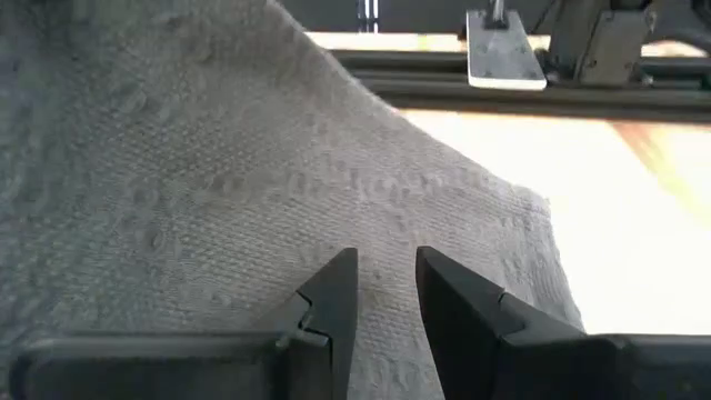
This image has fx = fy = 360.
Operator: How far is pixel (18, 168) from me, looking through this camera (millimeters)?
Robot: 71 millimeters
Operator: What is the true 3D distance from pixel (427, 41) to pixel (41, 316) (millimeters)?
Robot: 413 millimeters
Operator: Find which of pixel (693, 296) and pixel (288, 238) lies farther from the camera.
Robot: pixel (693, 296)
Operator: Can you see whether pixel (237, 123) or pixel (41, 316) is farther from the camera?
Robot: pixel (237, 123)
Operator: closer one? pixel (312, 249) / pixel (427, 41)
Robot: pixel (312, 249)
